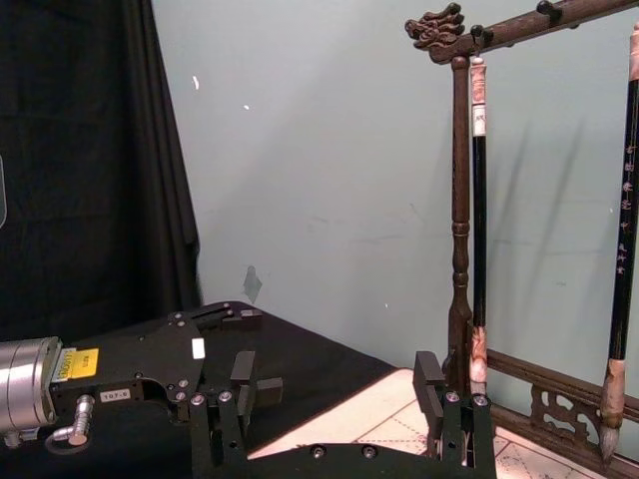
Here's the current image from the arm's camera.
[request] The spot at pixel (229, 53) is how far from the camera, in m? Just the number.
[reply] 0.659
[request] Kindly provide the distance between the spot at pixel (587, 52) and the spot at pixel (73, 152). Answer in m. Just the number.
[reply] 0.793
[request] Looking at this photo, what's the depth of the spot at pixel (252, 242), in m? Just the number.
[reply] 0.711
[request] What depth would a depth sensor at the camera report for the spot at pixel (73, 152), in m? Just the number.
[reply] 0.731
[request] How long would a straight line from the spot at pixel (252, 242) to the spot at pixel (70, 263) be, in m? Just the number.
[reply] 0.348
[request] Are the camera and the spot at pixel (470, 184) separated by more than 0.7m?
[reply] no
